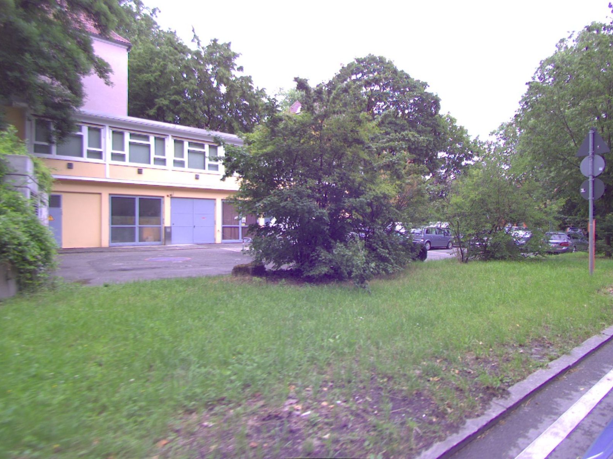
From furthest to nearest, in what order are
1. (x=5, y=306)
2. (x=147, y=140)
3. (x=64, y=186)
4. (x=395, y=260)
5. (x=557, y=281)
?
(x=147, y=140) → (x=64, y=186) → (x=395, y=260) → (x=557, y=281) → (x=5, y=306)

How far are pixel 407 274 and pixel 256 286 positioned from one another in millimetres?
4079

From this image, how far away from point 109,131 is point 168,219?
6.24m

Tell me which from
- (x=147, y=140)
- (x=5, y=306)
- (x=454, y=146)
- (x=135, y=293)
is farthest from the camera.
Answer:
(x=454, y=146)

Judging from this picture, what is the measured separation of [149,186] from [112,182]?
7.21ft

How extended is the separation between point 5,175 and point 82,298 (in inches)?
166

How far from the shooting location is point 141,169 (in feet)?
80.5

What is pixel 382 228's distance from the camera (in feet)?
38.1

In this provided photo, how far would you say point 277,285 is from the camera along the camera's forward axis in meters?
9.00

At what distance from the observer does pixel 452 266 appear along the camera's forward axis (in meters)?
11.5

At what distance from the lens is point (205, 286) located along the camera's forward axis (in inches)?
342

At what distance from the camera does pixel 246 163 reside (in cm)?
1013

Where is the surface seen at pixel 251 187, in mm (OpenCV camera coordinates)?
(-1469, -1082, 10393)

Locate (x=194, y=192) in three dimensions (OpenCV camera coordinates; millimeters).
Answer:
(-7853, -2527, 27177)

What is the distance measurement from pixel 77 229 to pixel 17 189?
607 inches

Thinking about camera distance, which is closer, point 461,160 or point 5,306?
point 5,306

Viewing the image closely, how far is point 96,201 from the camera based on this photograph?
77.5ft

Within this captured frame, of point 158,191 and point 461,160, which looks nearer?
point 158,191

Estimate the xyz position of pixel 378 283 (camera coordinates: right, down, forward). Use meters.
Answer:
(1.70, 1.22, 8.86)

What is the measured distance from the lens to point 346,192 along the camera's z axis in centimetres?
1103

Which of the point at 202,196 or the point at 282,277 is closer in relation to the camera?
the point at 282,277

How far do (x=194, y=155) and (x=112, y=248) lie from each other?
27.2ft

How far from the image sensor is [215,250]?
2250 centimetres
